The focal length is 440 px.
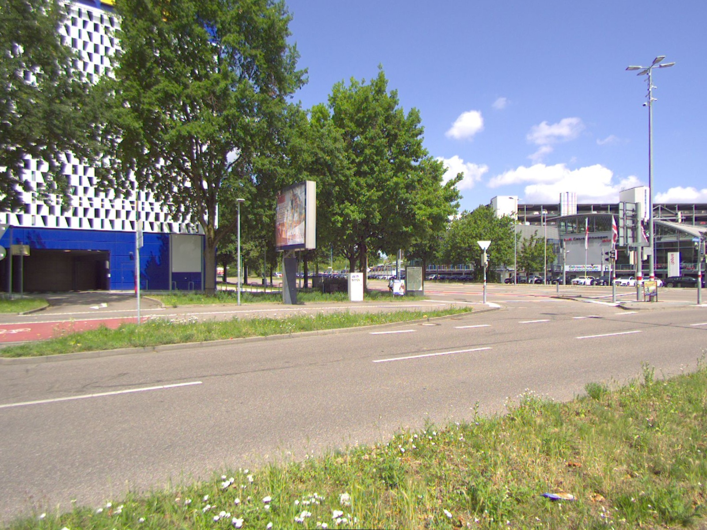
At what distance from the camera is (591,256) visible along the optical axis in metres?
75.9

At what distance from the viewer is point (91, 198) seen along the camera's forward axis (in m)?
33.0

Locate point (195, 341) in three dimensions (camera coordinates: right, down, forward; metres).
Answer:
(-3.53, 1.64, 9.70)

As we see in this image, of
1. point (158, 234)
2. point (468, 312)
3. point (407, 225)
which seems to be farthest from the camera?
point (158, 234)

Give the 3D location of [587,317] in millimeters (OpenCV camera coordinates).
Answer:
(8075, 1748, 15057)

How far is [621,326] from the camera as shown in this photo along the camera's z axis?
40.7 ft

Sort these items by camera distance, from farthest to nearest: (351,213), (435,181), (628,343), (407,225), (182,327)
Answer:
(435,181) → (407,225) → (351,213) → (182,327) → (628,343)

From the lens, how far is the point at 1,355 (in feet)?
26.2

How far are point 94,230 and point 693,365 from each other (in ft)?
120

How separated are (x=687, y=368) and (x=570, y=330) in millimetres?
5688

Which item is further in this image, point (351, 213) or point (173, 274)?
point (173, 274)

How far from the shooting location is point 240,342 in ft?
32.1

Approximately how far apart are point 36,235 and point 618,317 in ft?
118

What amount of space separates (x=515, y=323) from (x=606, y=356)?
582 centimetres

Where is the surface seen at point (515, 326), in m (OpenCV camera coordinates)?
(4.70, 1.72, 12.63)

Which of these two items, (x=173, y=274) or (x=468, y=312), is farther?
(x=173, y=274)

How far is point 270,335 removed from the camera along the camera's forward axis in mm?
10685

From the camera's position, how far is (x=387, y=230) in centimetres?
3105

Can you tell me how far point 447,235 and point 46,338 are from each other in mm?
66108

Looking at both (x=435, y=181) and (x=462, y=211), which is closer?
(x=435, y=181)

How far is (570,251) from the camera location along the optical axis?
7858cm

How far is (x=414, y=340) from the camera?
9759 millimetres

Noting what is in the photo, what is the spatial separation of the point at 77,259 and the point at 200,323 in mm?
36151
